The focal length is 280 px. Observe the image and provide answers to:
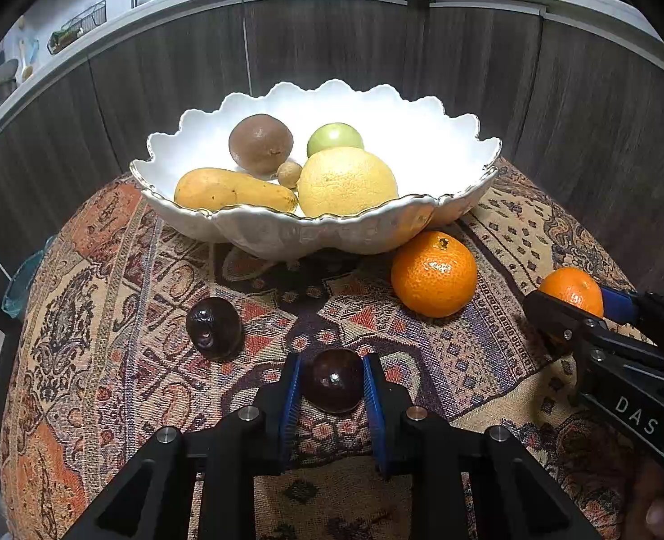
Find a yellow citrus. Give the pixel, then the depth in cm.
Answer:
(346,184), 14.4 cm

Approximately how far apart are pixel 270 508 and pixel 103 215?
31.2cm

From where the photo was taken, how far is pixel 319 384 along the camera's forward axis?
10.0 centimetres

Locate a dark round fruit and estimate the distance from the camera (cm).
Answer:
(333,387), 9.9 cm

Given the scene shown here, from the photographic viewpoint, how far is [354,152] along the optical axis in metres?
0.152

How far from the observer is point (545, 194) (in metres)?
0.246

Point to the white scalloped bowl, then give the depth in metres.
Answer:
(316, 229), 0.112 metres

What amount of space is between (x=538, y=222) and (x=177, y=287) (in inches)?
11.77

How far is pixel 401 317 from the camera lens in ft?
0.471

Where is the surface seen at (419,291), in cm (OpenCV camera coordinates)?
(4.2, 1.0, 12.8)

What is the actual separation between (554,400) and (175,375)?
0.658 feet

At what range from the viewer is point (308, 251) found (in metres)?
0.134

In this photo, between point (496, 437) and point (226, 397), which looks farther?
point (226, 397)

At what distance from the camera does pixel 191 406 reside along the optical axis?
106 millimetres

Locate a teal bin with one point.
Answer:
(20, 282)

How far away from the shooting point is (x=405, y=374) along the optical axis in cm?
12.1

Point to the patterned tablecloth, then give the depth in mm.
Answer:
(110,345), 123 mm

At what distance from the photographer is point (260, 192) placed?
150mm

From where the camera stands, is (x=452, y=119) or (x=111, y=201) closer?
(x=452, y=119)

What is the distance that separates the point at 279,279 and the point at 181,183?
0.271 feet

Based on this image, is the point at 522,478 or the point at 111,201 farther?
the point at 111,201

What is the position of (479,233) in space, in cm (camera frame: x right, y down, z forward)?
(11.4, -3.0, 19.1)
